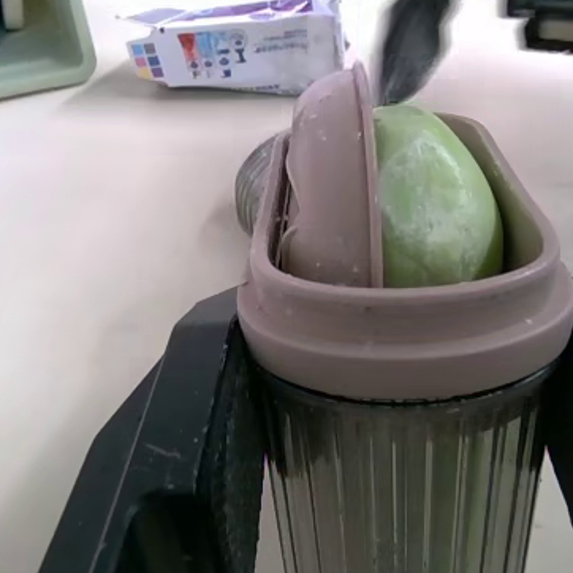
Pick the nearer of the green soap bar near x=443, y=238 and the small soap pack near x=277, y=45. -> The closer one is the green soap bar.
